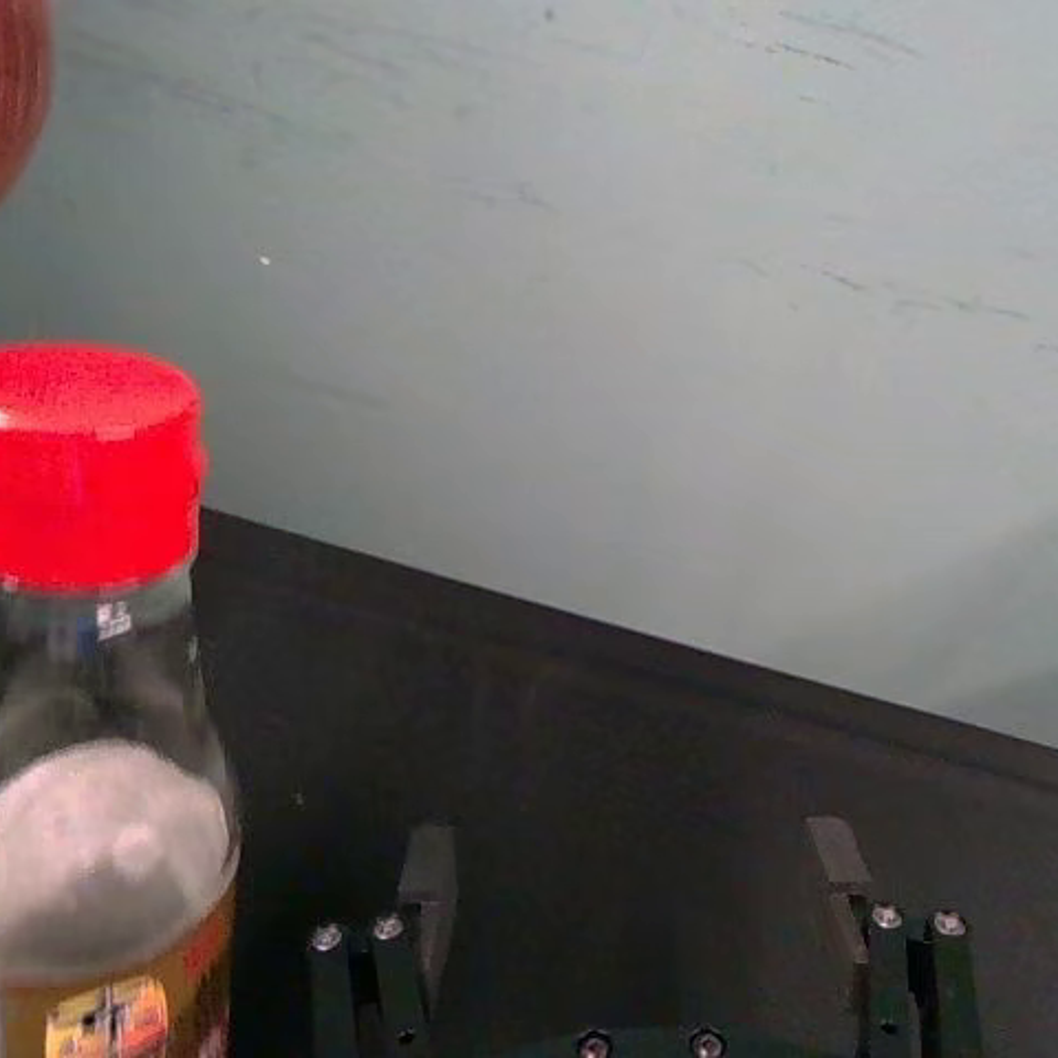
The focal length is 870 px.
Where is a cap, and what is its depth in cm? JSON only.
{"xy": [69, 439], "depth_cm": 9.7}
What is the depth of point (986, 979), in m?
0.28
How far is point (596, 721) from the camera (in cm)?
34.4
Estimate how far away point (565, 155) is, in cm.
59.5
